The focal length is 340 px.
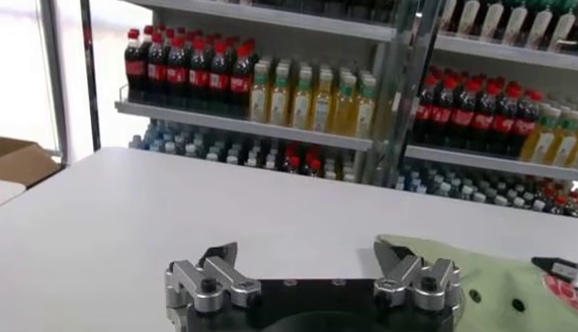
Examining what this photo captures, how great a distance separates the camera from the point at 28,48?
1721 millimetres

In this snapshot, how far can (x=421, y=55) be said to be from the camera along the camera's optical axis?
0.927m

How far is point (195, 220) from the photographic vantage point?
1.498 feet

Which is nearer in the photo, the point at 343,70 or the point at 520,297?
the point at 520,297

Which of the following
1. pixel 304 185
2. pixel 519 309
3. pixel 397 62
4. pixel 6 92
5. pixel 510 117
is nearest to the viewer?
pixel 519 309

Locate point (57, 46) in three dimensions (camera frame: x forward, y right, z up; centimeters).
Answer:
(170.1, -119.2, 61.6)

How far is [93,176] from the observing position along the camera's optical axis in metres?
0.519

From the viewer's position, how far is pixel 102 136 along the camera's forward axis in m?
1.804

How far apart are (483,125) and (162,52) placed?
1.089 metres

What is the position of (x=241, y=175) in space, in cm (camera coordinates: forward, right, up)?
(59.4, -8.4, -1.7)

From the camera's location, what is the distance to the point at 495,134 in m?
1.134

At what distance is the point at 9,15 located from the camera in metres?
1.658

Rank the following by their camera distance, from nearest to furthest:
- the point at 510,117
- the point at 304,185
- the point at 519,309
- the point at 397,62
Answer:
1. the point at 519,309
2. the point at 304,185
3. the point at 397,62
4. the point at 510,117

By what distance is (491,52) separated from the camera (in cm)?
104.1

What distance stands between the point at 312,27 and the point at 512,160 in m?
0.816

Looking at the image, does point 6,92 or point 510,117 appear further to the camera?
point 6,92

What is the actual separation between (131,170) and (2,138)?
186.0cm

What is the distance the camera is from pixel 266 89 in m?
1.115

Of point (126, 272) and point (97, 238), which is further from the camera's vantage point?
point (97, 238)

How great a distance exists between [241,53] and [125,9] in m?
0.872

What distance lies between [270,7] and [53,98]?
1.433m

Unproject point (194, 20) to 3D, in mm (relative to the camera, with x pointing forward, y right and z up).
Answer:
(1338, -378, 582)

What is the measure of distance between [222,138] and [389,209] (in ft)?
3.076
